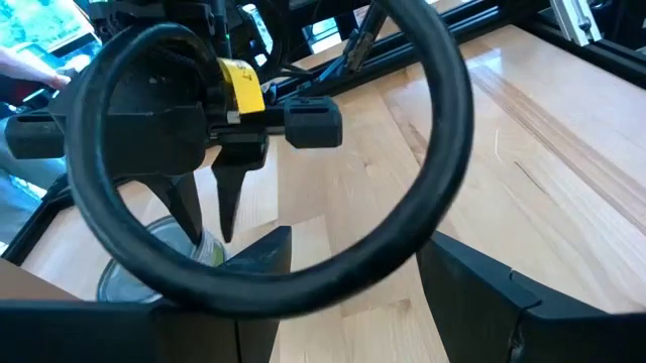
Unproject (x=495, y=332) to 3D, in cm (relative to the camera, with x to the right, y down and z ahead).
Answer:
(3.4, 3.0, 6.6)

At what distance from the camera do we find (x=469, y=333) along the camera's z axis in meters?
0.075

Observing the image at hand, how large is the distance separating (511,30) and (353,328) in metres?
0.397

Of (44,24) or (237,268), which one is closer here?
(237,268)

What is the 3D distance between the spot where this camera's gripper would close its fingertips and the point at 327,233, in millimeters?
167

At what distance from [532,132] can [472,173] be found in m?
0.064

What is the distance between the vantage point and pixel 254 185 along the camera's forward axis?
36.3 cm

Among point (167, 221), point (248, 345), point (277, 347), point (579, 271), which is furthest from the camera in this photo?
point (167, 221)

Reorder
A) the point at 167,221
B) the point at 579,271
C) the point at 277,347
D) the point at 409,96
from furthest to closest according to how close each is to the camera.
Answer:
the point at 409,96 → the point at 167,221 → the point at 277,347 → the point at 579,271

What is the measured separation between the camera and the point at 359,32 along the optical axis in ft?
1.311

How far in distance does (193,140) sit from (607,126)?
294 millimetres

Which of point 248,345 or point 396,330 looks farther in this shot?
point 396,330

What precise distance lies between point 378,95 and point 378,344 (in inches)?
11.53

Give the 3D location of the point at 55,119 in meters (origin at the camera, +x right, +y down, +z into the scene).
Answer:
(-0.141, -0.034, 0.168)

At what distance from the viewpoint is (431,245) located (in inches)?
3.66

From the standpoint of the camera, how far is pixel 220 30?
0.565 ft

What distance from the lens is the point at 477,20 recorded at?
0.409 m

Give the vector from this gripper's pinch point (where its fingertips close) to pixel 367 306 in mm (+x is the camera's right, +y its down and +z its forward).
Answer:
(18, 62, 108)

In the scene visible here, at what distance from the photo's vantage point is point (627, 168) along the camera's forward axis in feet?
0.713

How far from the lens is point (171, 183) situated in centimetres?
21.5

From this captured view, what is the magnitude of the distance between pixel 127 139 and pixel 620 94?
35.4 cm

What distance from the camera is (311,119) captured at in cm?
18.9

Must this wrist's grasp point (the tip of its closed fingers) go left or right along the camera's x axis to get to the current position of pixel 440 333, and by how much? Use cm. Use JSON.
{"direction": "right", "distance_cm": 2.1}

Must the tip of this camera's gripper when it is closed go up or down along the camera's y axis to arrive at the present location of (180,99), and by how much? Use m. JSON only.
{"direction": "up", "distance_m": 0.056}

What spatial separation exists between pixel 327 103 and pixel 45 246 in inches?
18.66

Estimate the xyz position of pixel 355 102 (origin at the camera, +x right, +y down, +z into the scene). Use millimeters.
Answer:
(37, -103, 410)
